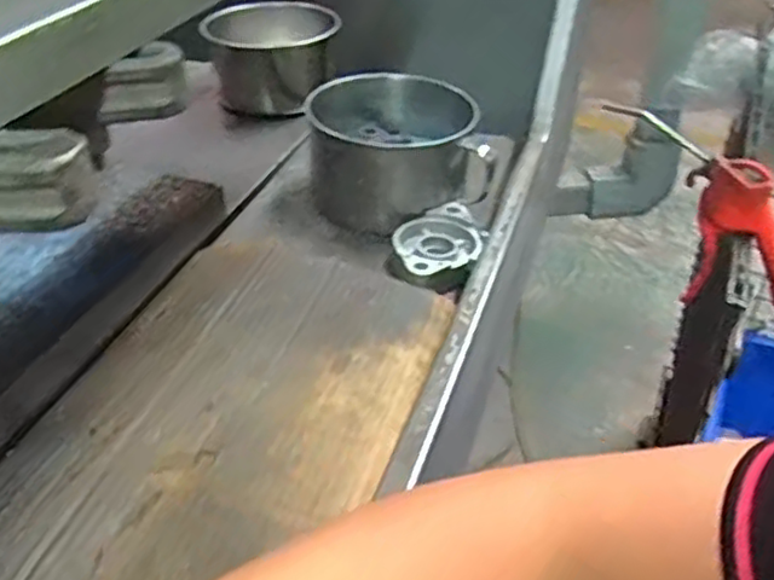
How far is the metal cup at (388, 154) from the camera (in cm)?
64.1
